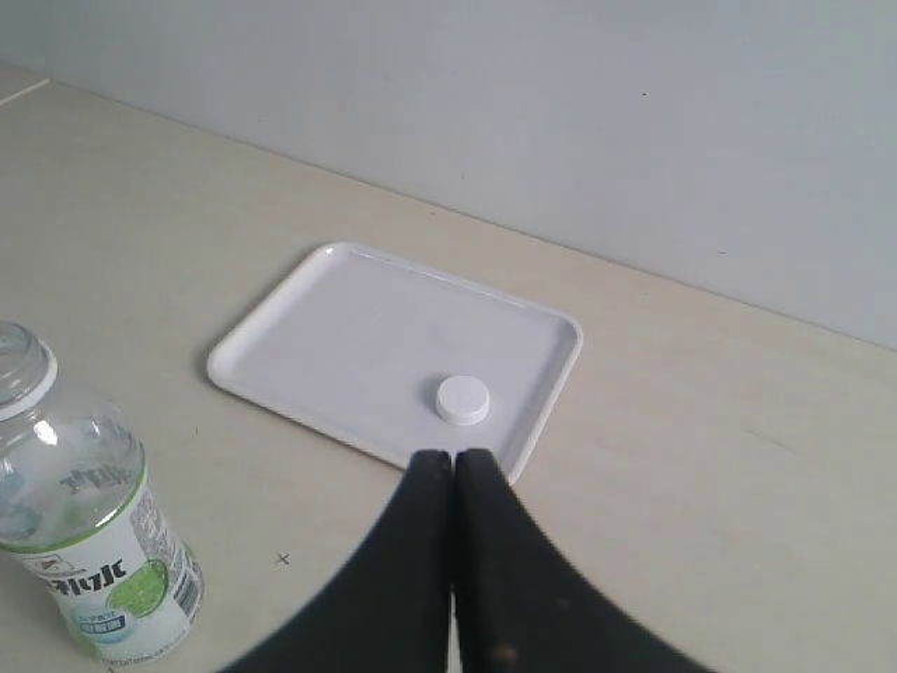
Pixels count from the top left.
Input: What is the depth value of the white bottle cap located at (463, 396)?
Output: Depth: 52.5 centimeters.
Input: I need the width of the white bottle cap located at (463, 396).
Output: About 3.9 centimeters.
